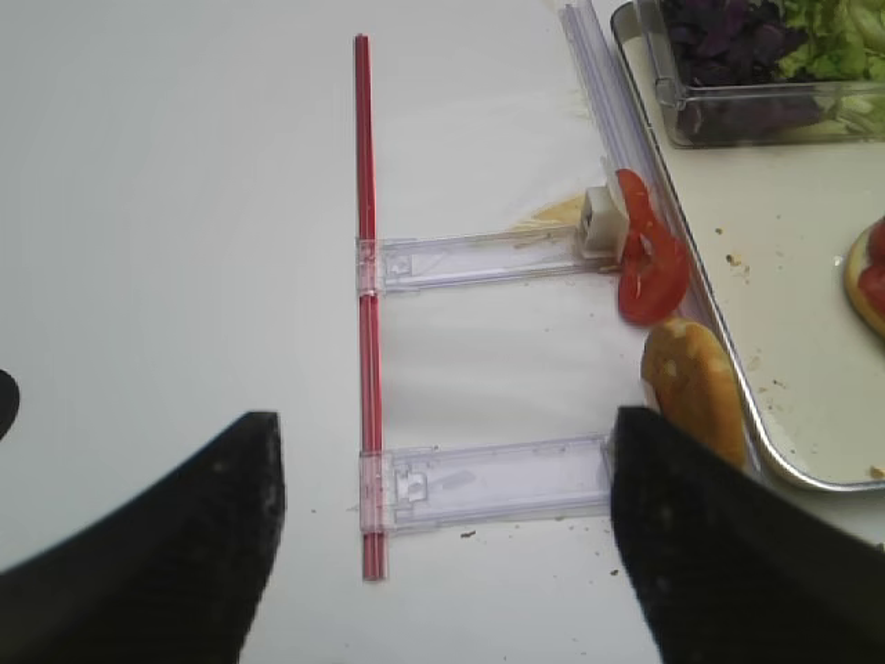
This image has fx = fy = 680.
[request] Need the left-right offset of the tomato slices at pixel (649,262) wrt the fingertips.
[reply] right 11.5cm
[request] How far in front of the end effector tip, along its axis, is the tomato slices at pixel (649,262)?
[reply] ~25.4cm
